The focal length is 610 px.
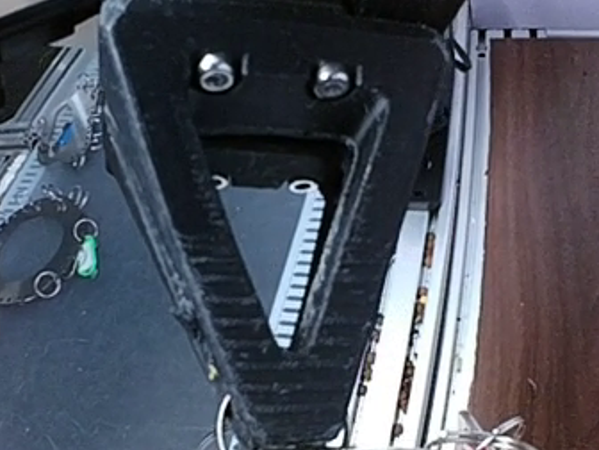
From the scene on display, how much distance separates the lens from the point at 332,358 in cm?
9.7

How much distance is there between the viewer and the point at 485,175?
503 millimetres

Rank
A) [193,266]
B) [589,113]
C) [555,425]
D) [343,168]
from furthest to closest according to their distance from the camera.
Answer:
[589,113] → [555,425] → [343,168] → [193,266]

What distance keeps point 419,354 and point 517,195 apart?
0.16 meters

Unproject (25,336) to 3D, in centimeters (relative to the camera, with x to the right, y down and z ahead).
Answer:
(-25.2, 10.4, 51.6)

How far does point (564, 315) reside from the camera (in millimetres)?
407

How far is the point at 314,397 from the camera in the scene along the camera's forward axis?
0.311 ft

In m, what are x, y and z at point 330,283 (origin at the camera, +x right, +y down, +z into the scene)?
(0.005, 0.010, 0.100)

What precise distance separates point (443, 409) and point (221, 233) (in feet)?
1.11

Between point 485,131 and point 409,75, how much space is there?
45.4 centimetres

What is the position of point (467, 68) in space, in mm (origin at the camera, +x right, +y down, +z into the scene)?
(173, -158, 589)

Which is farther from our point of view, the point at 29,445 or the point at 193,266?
the point at 29,445

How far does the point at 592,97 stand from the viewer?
20.63 inches

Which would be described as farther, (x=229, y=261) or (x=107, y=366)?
(x=107, y=366)

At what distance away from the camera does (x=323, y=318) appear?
0.323ft

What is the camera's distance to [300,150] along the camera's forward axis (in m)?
0.12

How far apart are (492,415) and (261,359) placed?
1.097ft

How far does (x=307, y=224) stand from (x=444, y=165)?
131mm

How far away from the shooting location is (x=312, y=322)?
0.323ft

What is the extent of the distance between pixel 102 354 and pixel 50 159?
0.29m

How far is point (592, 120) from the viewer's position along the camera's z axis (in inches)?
20.00

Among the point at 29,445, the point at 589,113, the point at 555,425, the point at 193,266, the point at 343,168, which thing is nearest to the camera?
the point at 193,266

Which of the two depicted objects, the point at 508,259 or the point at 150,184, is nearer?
the point at 150,184
